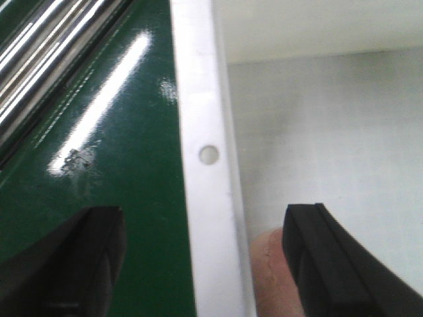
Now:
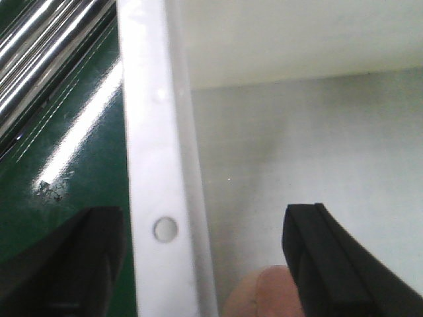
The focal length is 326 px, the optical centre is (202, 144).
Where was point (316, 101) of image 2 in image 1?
[330, 77]
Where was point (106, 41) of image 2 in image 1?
[129, 18]
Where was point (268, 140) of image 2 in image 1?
[282, 114]
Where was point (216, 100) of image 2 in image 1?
[233, 75]
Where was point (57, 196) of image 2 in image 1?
[86, 162]
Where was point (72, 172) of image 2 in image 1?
[99, 141]
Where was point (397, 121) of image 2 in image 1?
[407, 98]
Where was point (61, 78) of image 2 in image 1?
[87, 54]
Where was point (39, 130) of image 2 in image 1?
[68, 103]
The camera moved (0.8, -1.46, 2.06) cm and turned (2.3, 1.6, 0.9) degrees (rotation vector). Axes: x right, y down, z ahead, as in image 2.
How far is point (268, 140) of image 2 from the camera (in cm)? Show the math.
Same point in image 1: (282, 114)
Lens distortion: small
With the camera's turn undone = (282, 114) rotated by (-2.3, -1.6, -0.9) degrees = (272, 126)
Shift in y = 126 - 140 = -14 px
Pixels from centre = 126 - 144 = -18 px
Depth = (focal length * move down - pixels from centre * move ahead) / shift = (326 * (-1.46) - (-18) * 2.06) / (-14) = (-475.96 - (-37.08)) / (-14) = -438.88 / (-14) = 31.3 cm
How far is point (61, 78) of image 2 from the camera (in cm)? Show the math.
Same point in image 1: (87, 54)
Lens distortion: small
With the camera's turn undone = (87, 54) rotated by (-2.3, -1.6, -0.9) degrees = (77, 69)
Shift in x = 77 - 61 = 16 px
Pixels from centre = 77 - 202 = -125 px
Depth = (focal length * move right - pixels from centre * move ahead) / shift = (326 * 0.8 - (-125) * 2.06) / 16 = (260.8 - (-257.5)) / 16 = 518.3 / 16 = 32.4 cm
